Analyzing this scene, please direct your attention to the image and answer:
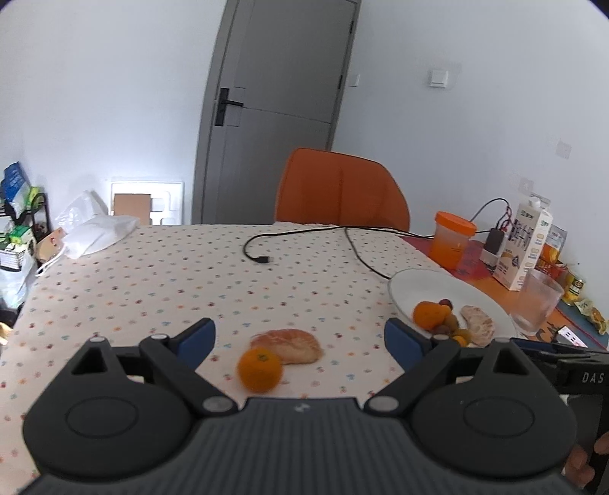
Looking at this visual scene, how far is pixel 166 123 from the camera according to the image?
4.560ft

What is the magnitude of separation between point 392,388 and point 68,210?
5.610 feet

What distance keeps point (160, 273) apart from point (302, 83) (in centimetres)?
168.1

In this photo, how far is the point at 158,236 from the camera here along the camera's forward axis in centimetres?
45.5

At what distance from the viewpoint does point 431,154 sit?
3.673ft

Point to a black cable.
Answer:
(304, 232)

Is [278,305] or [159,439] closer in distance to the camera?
[159,439]

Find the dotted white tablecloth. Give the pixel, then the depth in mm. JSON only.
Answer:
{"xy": [152, 274], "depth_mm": 350}

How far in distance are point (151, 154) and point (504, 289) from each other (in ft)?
5.796

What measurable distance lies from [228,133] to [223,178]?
0.286 m

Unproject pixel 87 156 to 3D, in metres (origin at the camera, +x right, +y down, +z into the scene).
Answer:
(-1.270, -0.578, 1.249)

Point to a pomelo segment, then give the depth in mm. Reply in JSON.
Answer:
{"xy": [293, 345], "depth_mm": 269}

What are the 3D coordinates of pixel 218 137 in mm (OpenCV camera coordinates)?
(-496, -699, 1544)

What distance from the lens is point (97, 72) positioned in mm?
1043

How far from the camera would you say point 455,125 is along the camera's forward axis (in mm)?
980

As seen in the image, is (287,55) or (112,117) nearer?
(112,117)

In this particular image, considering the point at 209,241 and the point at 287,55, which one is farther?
the point at 287,55

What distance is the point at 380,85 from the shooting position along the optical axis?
4.487 ft

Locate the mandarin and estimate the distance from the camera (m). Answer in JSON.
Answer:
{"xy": [260, 369], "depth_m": 0.214}

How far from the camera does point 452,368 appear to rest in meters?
0.080

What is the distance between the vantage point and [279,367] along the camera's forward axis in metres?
0.226
